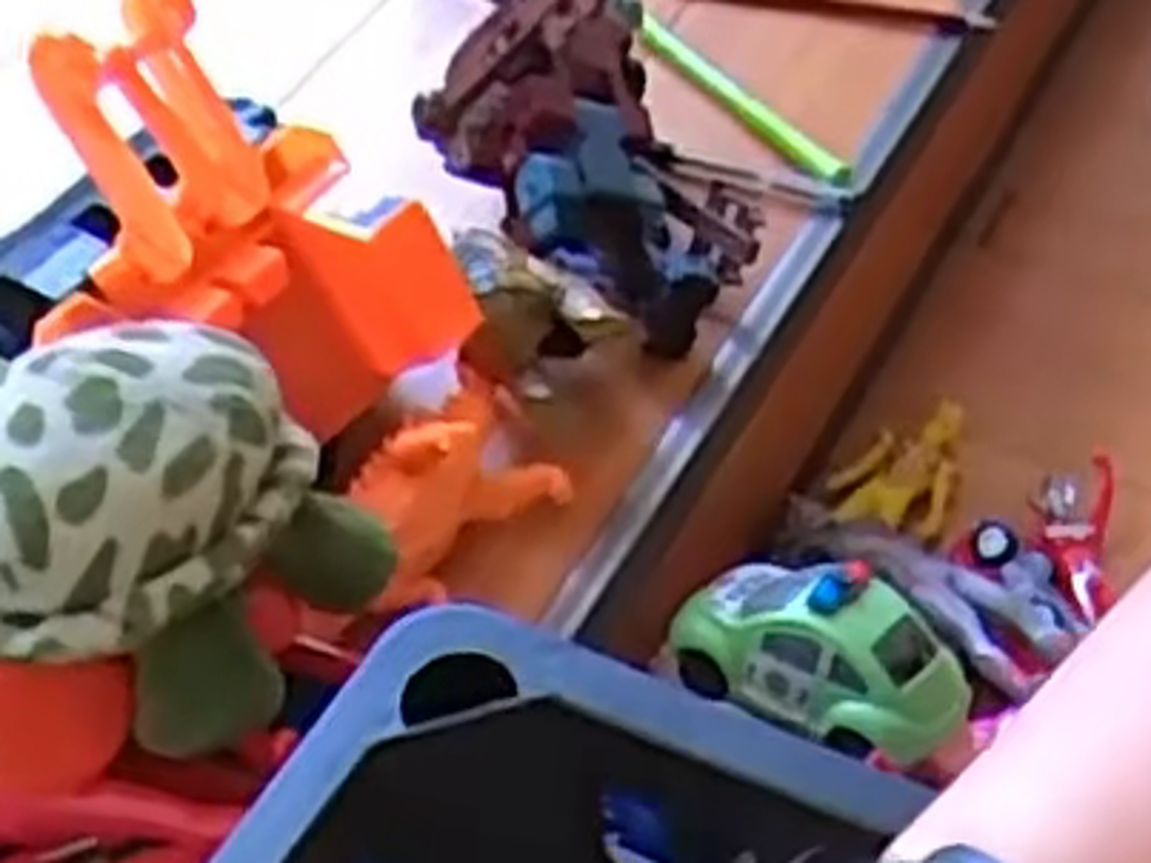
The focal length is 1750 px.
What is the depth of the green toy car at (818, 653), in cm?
59.9
